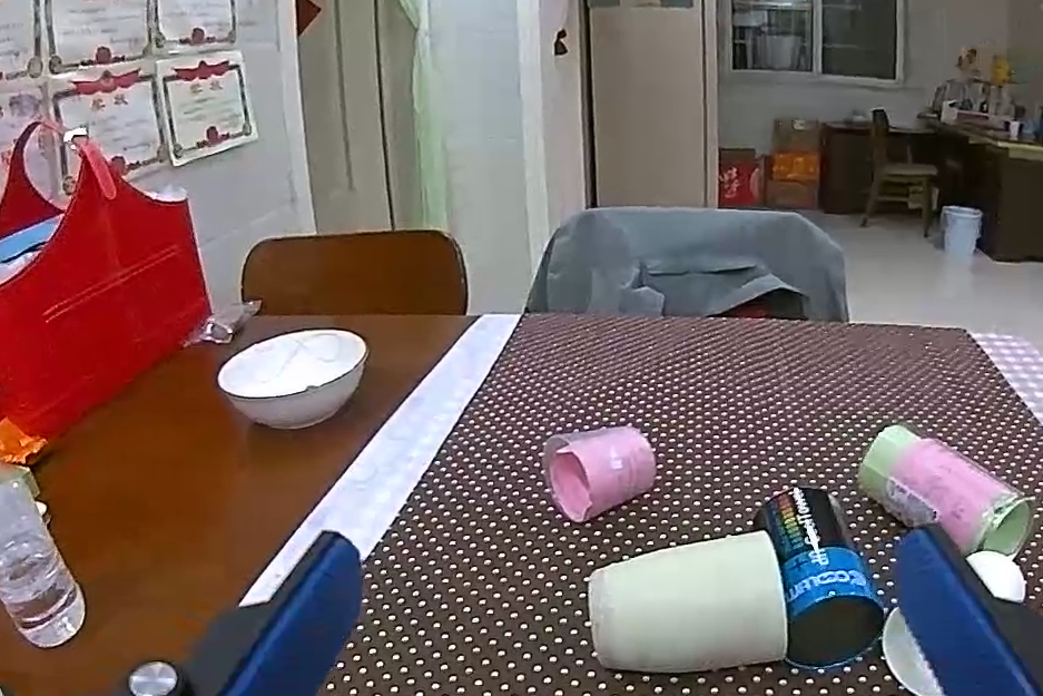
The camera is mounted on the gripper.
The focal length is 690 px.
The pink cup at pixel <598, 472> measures 85 mm across.
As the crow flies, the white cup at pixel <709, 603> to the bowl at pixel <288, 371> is 577 mm.
